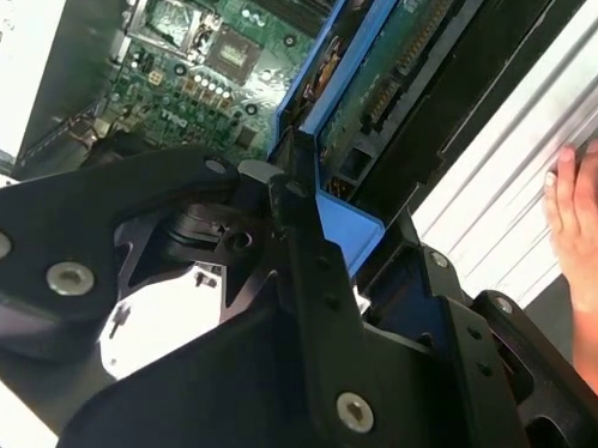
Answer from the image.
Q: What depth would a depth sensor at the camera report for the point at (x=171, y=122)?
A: 46.9 cm
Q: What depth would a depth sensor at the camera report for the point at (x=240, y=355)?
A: 7.7 cm
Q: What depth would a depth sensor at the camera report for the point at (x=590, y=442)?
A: 9.0 cm
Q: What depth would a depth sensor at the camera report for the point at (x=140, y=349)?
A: 65.7 cm
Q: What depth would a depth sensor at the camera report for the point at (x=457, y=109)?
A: 12.3 cm
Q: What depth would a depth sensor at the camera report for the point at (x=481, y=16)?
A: 11.2 cm
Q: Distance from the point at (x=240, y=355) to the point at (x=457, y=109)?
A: 8.6 cm
